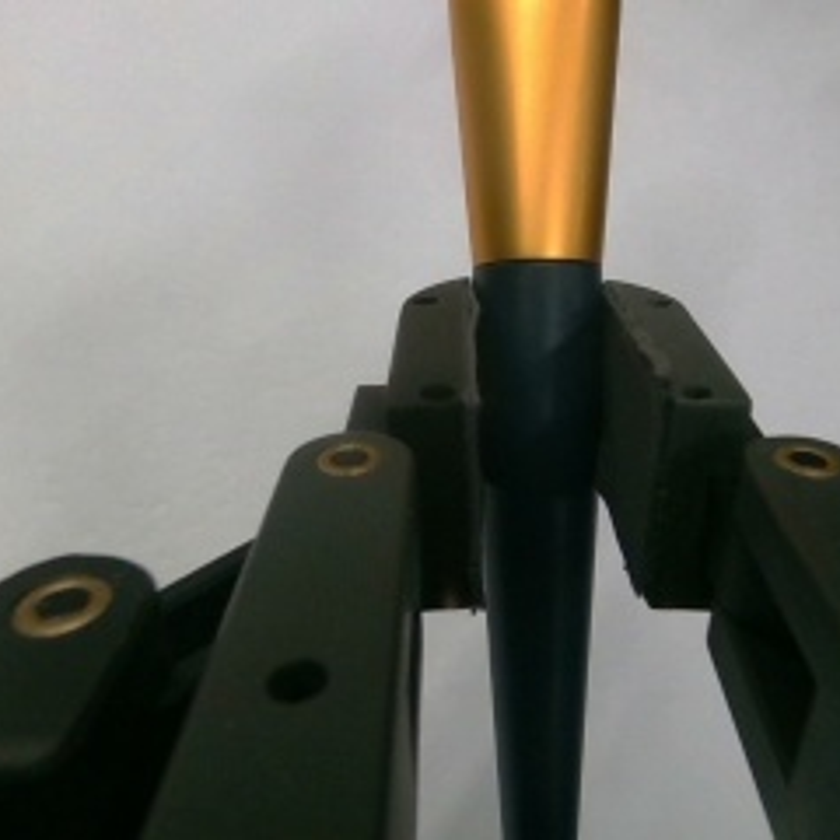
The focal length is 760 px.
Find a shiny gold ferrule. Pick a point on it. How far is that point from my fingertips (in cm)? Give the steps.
Where the fingertips would meet: pixel (527, 387), depth ≈ 10.8 cm
Shiny gold ferrule: pixel (533, 43), depth ≈ 8.3 cm
Ahead = object depth - fingertip depth = 8.3 - 10.8 = -2.5 cm
Right of the fingertips ≈ 0.0 cm
Down from the fingertips ≈ -3.7 cm
Straight-line distance = sqrt(ahead^2 + right^2 + down^2) = sqrt((-2.5)^2 + 0.0^2 + (-3.7)^2) = 4.5 cm
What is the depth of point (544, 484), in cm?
9.3
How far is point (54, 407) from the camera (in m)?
0.187
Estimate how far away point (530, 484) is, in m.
0.093
